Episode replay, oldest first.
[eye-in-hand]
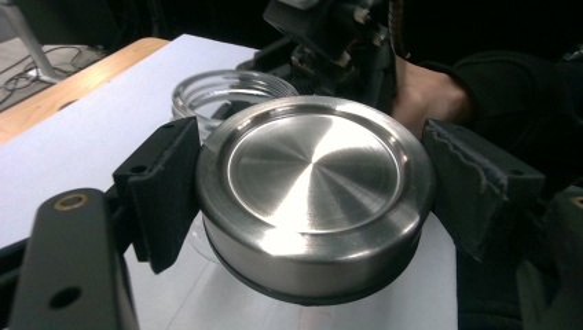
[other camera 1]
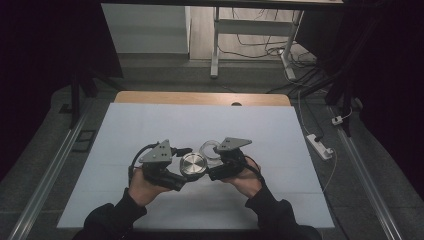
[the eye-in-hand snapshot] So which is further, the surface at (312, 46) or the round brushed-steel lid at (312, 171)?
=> That would be the surface at (312, 46).
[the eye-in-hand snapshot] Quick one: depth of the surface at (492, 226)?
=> 7.4 cm from the camera.
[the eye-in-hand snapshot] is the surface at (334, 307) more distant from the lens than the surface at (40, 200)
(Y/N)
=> N
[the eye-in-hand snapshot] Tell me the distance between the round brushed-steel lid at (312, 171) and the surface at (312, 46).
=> approx 7.4 cm
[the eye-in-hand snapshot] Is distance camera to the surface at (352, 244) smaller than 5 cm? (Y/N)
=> N
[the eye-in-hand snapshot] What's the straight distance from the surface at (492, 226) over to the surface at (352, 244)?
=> Best guess: 3.5 cm.
